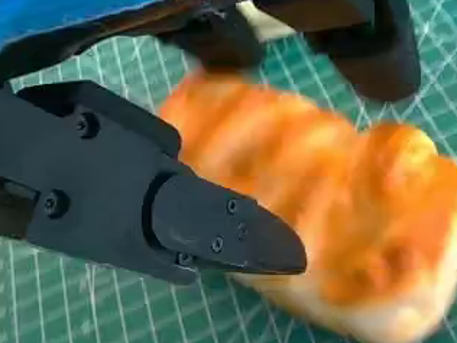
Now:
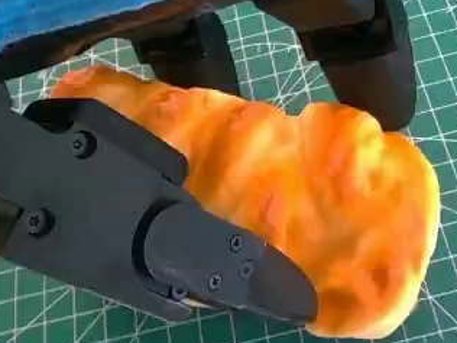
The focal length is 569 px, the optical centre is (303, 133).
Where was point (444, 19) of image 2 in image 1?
out of view
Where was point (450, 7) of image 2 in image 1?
out of view
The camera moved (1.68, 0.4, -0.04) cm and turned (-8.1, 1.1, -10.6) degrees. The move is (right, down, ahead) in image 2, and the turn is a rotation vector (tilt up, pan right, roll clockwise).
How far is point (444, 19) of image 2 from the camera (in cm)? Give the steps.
Same point in image 1: out of view, so can't triangulate
Depth ≈ 20.8 cm
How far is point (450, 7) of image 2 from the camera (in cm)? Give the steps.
Same point in image 1: out of view, so can't triangulate
Depth ≈ 21.0 cm
